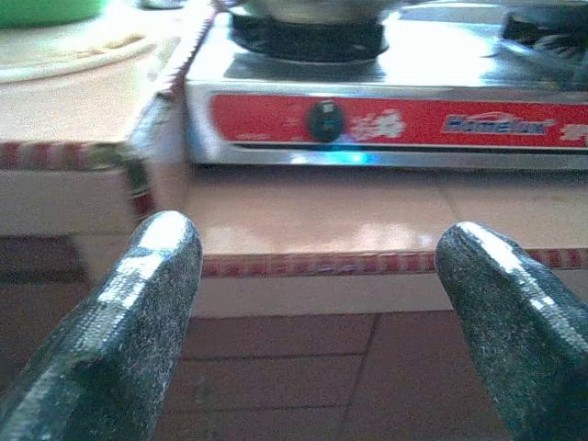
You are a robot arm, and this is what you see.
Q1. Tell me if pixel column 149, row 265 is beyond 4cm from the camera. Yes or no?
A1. Yes.

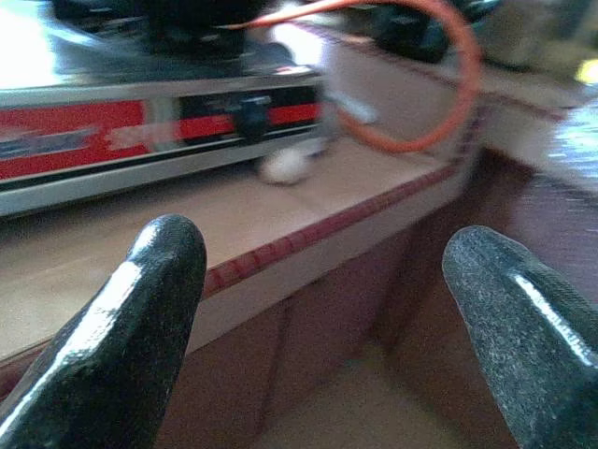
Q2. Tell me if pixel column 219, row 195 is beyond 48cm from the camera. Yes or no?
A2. No.

